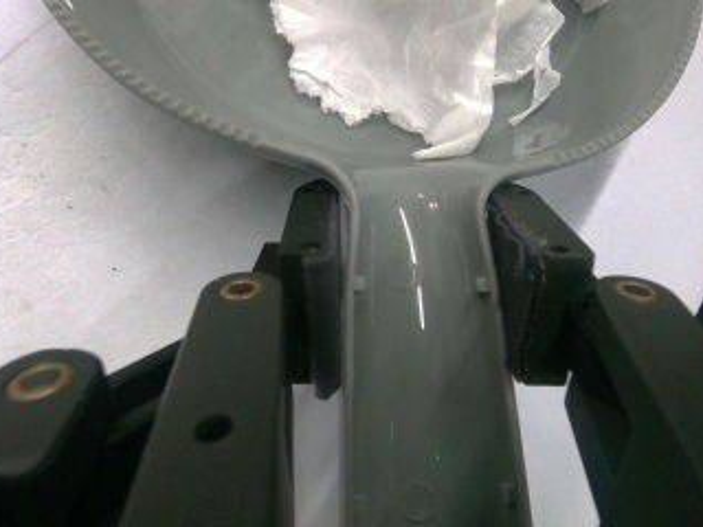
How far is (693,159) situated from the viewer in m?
0.149

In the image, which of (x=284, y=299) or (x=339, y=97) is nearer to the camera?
(x=284, y=299)

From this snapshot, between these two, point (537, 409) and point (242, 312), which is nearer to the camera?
point (242, 312)

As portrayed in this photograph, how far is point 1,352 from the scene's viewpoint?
112mm

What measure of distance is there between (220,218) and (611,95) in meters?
0.109

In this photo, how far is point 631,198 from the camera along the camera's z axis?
14.3 centimetres

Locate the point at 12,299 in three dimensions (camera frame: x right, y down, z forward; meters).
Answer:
(-0.079, 0.008, 0.115)

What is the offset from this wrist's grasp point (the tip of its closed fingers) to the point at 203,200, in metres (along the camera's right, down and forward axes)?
(-0.050, -0.012, 0.019)

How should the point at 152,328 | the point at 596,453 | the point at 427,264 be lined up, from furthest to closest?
1. the point at 152,328
2. the point at 427,264
3. the point at 596,453

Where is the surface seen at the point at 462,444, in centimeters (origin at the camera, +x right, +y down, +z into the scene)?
(1.9, 3.1, 8.1)

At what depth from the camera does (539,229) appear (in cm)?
8.6

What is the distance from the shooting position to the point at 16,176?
12.2cm

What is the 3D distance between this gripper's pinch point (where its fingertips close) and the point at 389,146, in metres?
0.034

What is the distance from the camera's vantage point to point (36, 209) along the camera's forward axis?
0.396 ft

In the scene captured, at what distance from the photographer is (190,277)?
4.77 inches

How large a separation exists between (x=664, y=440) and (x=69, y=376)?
0.236 feet

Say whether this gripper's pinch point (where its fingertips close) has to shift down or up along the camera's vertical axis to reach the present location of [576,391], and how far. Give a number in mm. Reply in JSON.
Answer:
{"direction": "down", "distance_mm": 27}

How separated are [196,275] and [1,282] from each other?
44mm

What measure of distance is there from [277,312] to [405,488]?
1.43 inches

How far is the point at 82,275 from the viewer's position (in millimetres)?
118

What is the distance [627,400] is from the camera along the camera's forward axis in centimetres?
6.2

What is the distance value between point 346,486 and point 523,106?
11.3cm

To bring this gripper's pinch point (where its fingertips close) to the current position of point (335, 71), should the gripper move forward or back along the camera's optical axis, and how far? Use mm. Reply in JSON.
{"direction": "forward", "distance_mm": 24}

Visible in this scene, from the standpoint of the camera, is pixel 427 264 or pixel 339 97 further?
pixel 339 97

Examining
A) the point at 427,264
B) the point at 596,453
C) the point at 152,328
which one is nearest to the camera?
the point at 596,453

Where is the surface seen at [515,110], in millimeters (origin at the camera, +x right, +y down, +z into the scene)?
(48, -44, 136)

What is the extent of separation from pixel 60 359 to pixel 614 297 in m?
0.081
